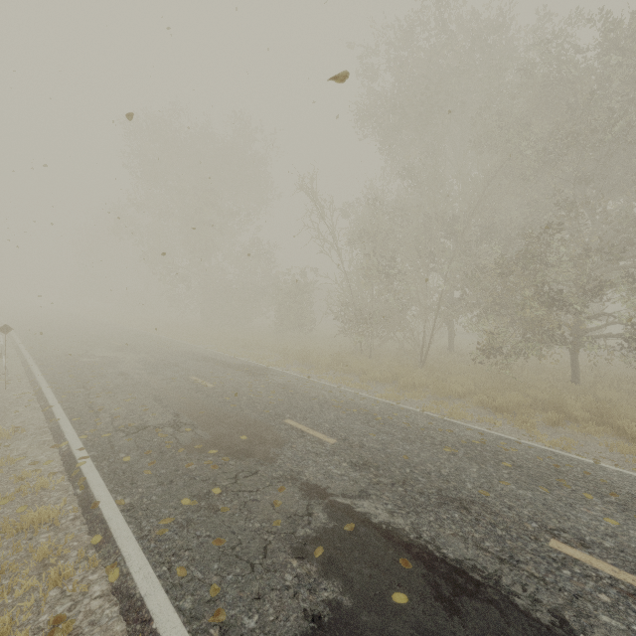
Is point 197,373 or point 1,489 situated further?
point 197,373

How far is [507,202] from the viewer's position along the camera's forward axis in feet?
56.6

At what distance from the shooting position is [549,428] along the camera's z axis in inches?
333

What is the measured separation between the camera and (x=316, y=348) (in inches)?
742

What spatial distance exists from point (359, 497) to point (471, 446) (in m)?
3.23

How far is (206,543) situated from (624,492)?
6.41 metres

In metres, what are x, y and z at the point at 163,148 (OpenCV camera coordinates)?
(-11.97, -13.13, 24.64)

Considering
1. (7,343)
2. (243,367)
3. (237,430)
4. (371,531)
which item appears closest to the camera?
(371,531)

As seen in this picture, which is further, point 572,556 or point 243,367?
point 243,367

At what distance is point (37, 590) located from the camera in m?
3.20

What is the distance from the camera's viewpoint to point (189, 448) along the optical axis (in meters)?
5.83

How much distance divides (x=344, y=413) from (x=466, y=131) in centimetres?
1942

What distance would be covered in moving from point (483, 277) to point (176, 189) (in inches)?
932

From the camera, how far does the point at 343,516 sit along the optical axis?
4148 millimetres

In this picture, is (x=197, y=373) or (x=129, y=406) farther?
(x=197, y=373)

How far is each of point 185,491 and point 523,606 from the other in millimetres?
4170

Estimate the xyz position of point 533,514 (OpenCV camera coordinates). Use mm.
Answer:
(2952, 2693, 4363)

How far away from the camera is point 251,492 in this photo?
4602mm

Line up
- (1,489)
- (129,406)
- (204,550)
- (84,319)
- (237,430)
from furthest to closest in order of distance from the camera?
1. (84,319)
2. (129,406)
3. (237,430)
4. (1,489)
5. (204,550)

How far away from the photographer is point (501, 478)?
5.27 metres

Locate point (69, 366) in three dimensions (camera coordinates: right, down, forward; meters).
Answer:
(-9.18, 1.78, 11.73)

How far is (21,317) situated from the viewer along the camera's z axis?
29.4 m
